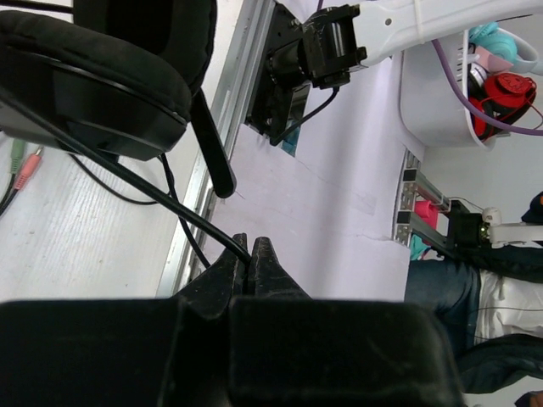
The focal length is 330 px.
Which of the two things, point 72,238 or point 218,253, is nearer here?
point 72,238

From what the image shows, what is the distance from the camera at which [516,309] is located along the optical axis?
3.164 ft

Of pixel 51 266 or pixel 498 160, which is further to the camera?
pixel 498 160

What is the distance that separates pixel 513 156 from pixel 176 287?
2206mm

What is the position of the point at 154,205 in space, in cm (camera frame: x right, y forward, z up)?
(-12.3, 37.1, 0.1)

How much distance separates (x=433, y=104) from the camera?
726 millimetres

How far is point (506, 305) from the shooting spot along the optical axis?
0.983m

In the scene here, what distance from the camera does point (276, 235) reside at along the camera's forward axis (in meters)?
0.505

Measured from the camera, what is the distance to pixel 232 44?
1.467 feet

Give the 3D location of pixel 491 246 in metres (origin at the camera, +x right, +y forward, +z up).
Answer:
(0.641, 0.932, -0.112)

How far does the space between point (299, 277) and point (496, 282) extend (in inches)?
31.97

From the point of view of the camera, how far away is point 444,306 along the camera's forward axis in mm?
1020

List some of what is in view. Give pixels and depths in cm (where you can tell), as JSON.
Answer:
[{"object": "thin dark cable", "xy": [136, 183]}, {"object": "bin", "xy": [441, 103], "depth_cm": 71.1}, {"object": "earcup", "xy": [93, 81]}]

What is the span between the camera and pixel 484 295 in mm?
1026

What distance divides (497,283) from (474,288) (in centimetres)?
6.4

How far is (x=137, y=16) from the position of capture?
173mm

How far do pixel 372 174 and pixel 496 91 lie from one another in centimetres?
30.6

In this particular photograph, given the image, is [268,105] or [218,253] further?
[268,105]
